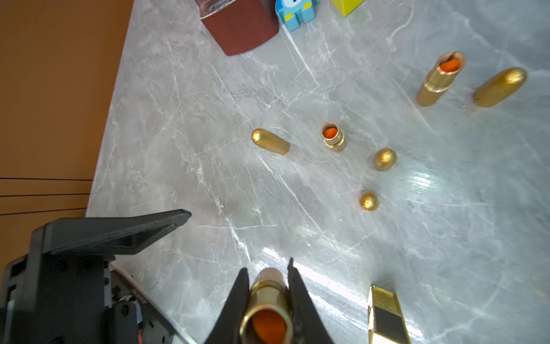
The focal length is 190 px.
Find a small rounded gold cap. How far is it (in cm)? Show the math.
Position in the image: (384, 160)
Edge pixels: (379, 170), (390, 149)
Span in pixels = √((390 - 379)² + (170 - 149)²) = 24 px
Real span ≈ 2.2 cm
Depth = focal length × real span / span in pixels = 190 × 2.2 / 24 = 17.4 cm
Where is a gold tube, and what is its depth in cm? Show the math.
Position in the image: (438, 81)
Edge pixels: (421, 105), (459, 52)
Span in pixels = √((459 - 421)² + (105 - 52)²) = 65 px
Real span ≈ 5.3 cm
Depth = focal length × real span / span in pixels = 190 × 5.3 / 65 = 15.5 cm
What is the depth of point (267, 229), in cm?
25.6
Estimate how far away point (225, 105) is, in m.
0.305
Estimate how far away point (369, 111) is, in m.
0.213
